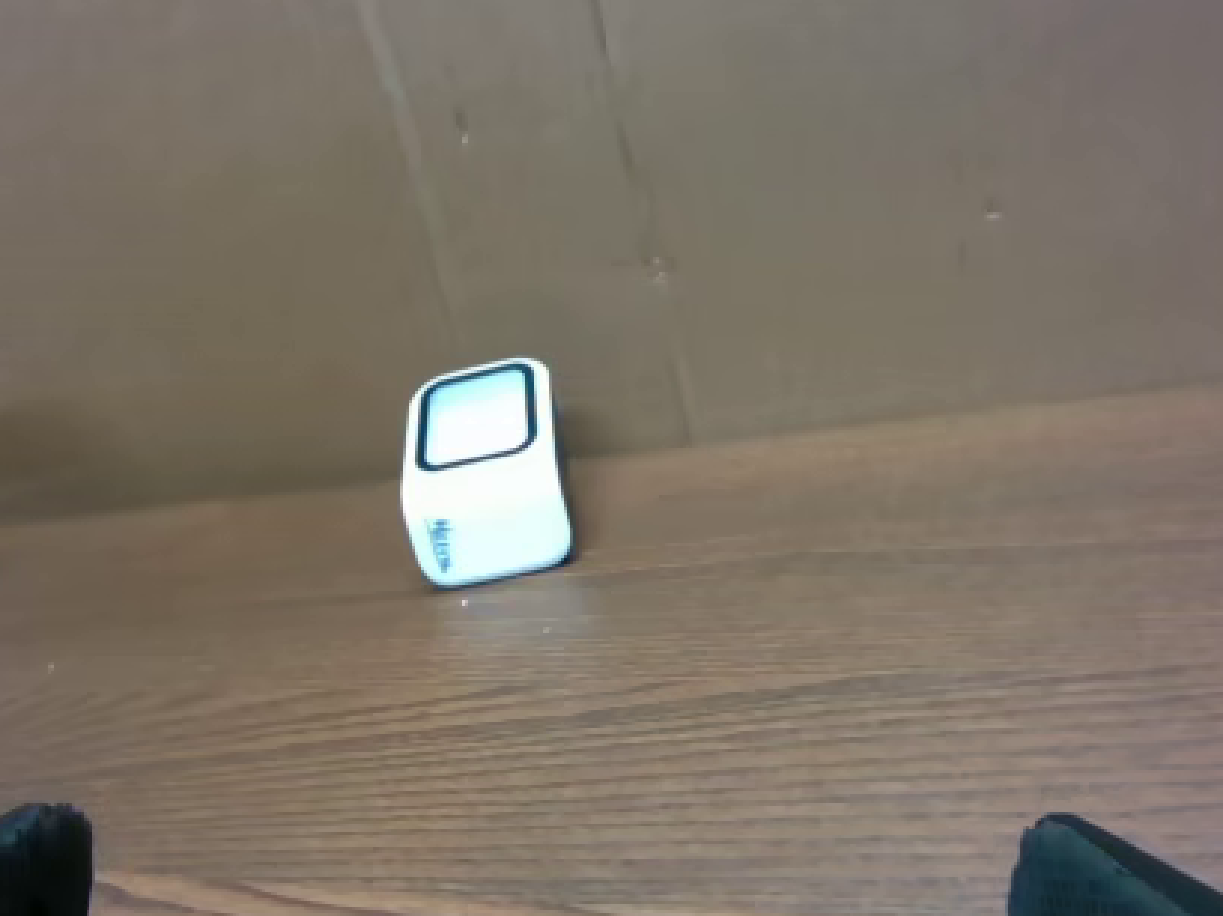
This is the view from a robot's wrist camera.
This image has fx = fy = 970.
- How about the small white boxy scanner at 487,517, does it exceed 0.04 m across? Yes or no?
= yes
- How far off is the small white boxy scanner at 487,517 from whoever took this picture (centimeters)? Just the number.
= 53.4
